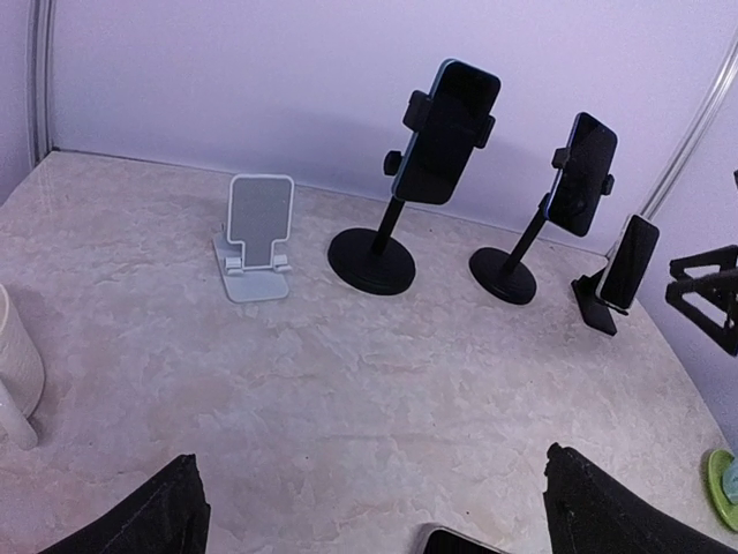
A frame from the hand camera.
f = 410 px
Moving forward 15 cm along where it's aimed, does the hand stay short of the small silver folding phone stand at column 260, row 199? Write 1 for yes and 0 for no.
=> 1
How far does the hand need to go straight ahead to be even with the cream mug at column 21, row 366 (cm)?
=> 10.1 cm
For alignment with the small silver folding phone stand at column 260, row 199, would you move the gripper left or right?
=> Left
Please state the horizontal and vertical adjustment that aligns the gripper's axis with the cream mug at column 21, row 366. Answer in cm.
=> 25.0 cm left; 6.3 cm down
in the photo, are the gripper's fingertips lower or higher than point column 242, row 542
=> Higher
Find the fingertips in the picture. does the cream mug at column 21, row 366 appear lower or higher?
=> Higher
